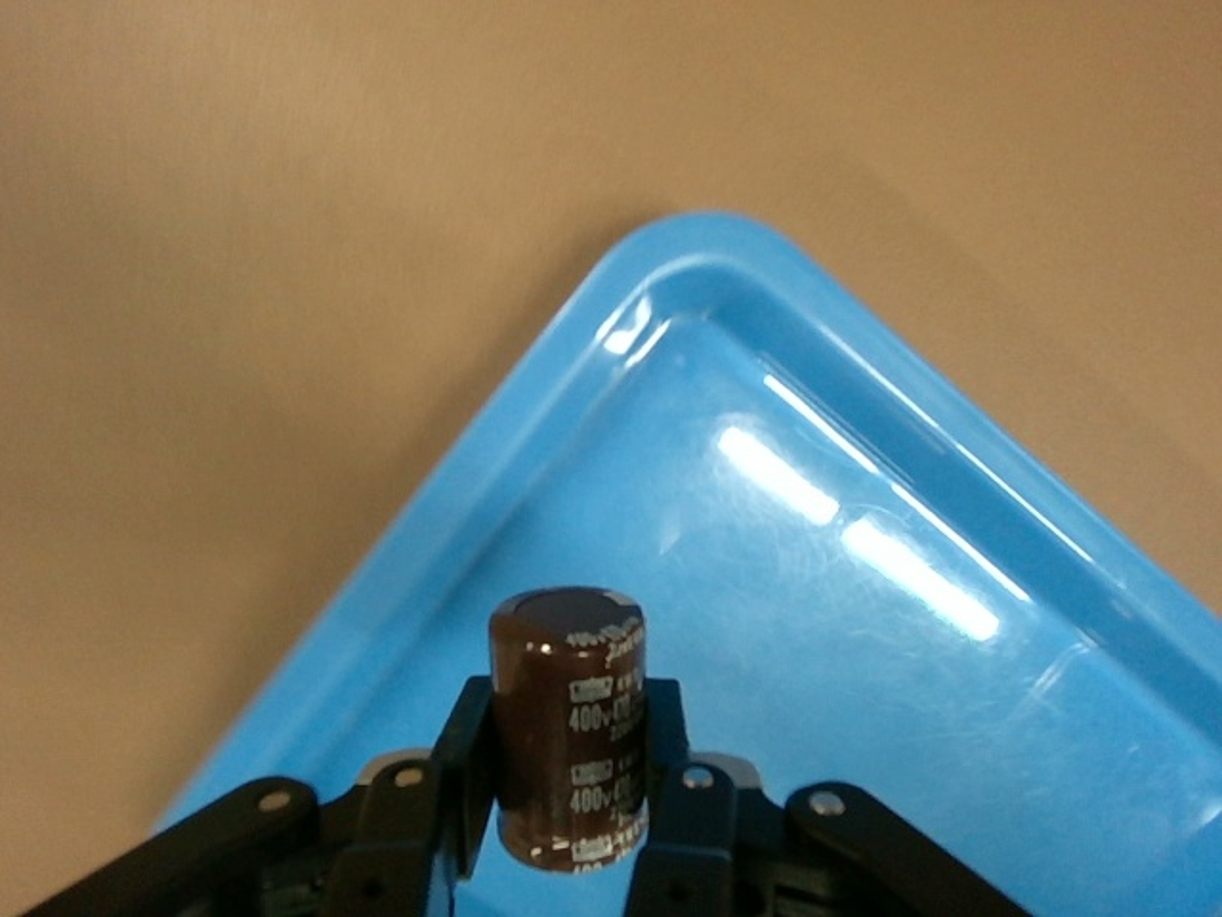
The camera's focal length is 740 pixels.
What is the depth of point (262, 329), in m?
0.215
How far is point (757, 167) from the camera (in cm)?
22.0
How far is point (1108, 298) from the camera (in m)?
0.233
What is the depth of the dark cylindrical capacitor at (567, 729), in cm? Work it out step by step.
Actual size ≈ 5.1 cm
Opposite edges: (567, 589), (567, 870)
Size in the image = 870 − 589 = 281 px
Distance = focal length × actual size / size in the image = 740 × 5.1 / 281 = 13.4 cm
